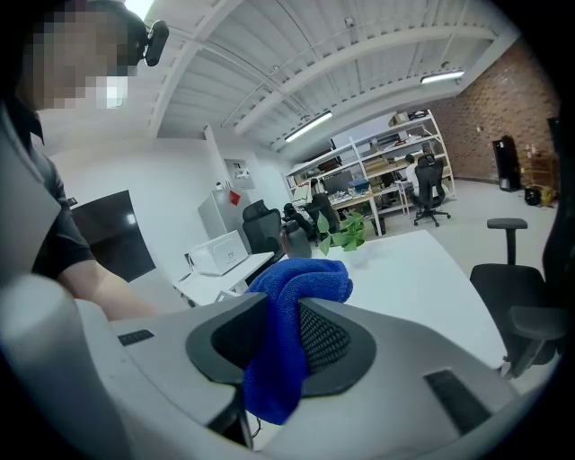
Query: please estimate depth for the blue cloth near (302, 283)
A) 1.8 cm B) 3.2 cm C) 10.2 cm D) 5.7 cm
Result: C
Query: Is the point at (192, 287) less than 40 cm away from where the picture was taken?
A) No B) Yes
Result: A
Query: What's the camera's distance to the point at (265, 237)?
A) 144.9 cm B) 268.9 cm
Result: A
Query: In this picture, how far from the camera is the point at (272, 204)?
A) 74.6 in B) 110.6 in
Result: B
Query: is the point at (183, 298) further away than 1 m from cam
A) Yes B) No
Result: A
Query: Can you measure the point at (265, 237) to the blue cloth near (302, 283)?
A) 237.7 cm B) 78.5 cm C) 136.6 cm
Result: C
